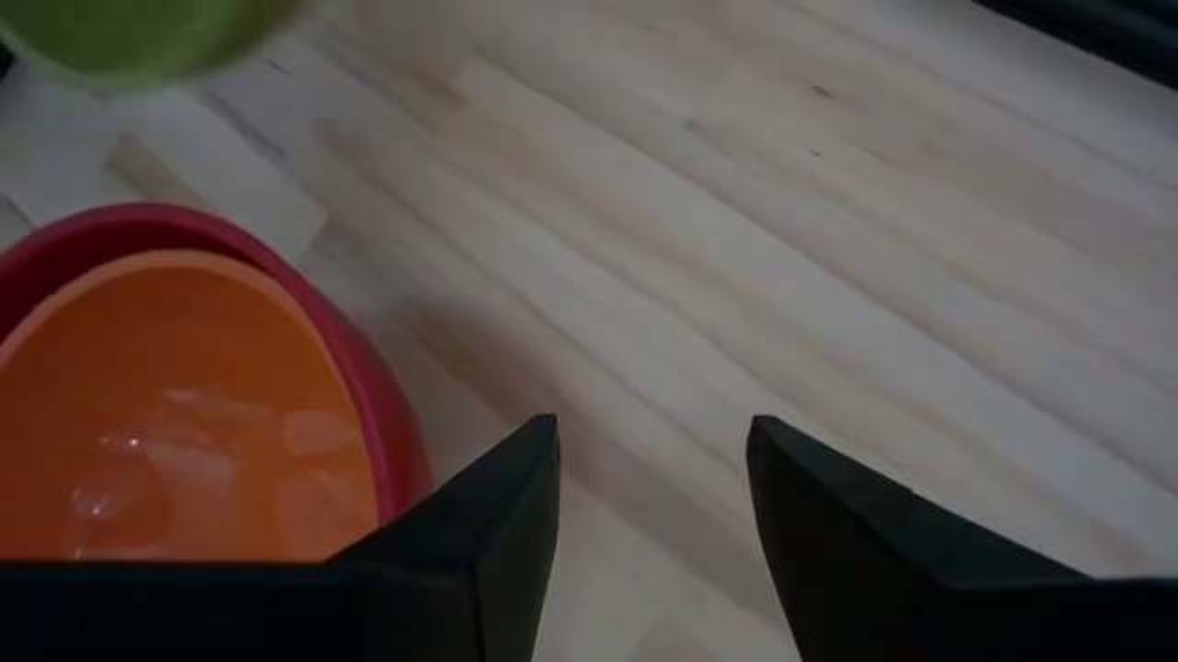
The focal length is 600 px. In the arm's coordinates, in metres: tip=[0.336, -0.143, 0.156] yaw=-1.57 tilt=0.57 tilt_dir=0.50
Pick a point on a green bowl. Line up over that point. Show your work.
Green bowl: at (116, 45)
Going straight down, the gripper lands at: (725, 423)
Gap right in the picture ≈ -0.296 m
Gap up in the picture ≈ 0.192 m
Picture right, in the arm's axes = (cos(yaw), sin(yaw)) = (cos(-1.57), sin(-1.57)) = (0.001, -1.000)
Picture up, in the arm's axes = (-sin(yaw), cos(yaw)) = (1.000, 0.001)
Move = gap right * picture right + gap up * picture up = -0.296 * (0.001, -1.000) + 0.192 * (1.000, 0.001) = (0.192, 0.296) m
New position = tip + move = (0.336, -0.143) + (0.192, 0.296) = (0.528, 0.153) m
Length of the move = sqrt(0.192^2 + 0.296^2) = 0.353 m
Lined up before moving (within 0.02 m)? 0.353 >= 0.02, so no
